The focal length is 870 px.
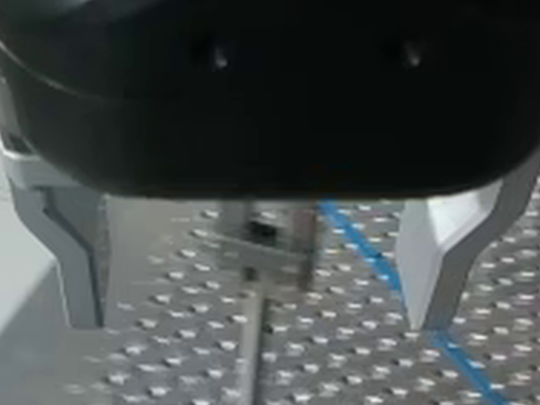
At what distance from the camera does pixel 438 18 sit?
0.269 feet

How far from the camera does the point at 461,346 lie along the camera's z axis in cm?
42.7

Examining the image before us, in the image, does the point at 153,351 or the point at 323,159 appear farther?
the point at 153,351

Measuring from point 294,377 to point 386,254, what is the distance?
0.361 ft

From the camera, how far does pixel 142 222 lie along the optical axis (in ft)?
1.593

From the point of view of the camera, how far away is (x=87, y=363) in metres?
0.391

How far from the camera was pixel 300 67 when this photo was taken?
84 mm

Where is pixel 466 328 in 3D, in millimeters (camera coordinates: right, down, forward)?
(96, 62, 437)

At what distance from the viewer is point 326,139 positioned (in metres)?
0.091

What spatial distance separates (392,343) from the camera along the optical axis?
0.425 metres

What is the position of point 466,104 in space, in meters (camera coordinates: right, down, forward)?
(0.019, -0.010, 0.089)

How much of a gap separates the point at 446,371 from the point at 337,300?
6.5cm

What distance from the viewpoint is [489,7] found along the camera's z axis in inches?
3.23

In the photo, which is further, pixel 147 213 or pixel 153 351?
pixel 147 213

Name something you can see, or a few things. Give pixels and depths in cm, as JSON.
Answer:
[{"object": "post", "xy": [251, 374], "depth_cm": 30.9}]

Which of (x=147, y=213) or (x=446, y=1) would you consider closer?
(x=446, y=1)

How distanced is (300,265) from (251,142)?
7.21 inches
